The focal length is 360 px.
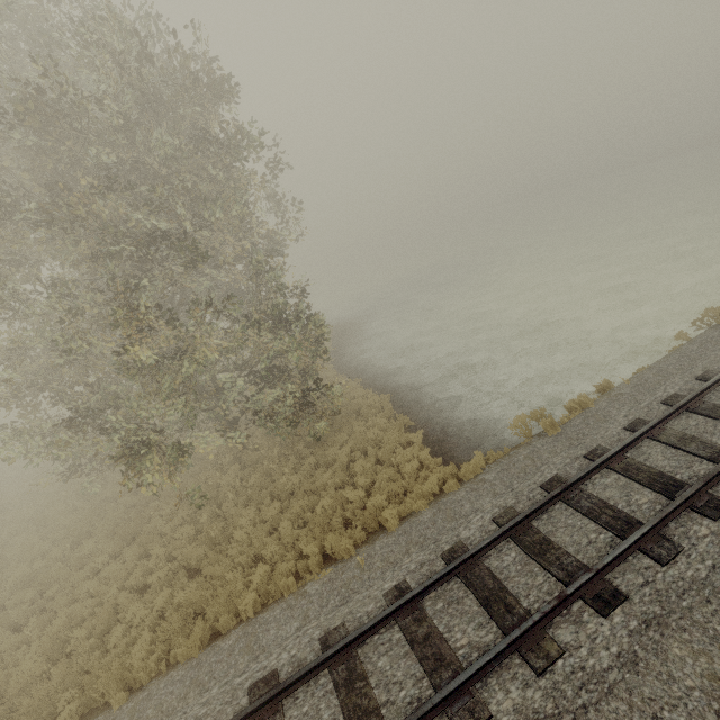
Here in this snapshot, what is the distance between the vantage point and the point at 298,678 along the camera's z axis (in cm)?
612

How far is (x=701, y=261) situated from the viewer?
64.0 ft

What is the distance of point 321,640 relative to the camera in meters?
6.71

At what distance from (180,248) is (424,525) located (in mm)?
8709

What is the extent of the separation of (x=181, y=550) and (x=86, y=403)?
5377 millimetres

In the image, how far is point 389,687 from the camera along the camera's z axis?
18.8 feet

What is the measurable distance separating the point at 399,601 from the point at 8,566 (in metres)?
15.4

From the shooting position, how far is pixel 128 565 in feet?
35.8

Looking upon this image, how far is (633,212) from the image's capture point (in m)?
34.5

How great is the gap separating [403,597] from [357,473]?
17.0 ft

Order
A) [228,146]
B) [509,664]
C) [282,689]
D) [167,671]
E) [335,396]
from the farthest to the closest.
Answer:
[335,396] > [228,146] > [167,671] > [282,689] > [509,664]

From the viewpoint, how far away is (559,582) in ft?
20.7

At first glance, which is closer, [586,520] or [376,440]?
[586,520]

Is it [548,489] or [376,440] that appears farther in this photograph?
[376,440]

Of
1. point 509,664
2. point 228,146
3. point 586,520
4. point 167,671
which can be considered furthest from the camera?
point 228,146

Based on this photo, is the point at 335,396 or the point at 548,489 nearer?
the point at 548,489

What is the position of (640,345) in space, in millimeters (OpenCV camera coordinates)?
(10867, -544, 13938)

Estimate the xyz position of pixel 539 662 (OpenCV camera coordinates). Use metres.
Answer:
(2.67, 4.49, 5.36)

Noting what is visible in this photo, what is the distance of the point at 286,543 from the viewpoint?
32.7 feet

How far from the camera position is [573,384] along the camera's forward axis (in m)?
12.9
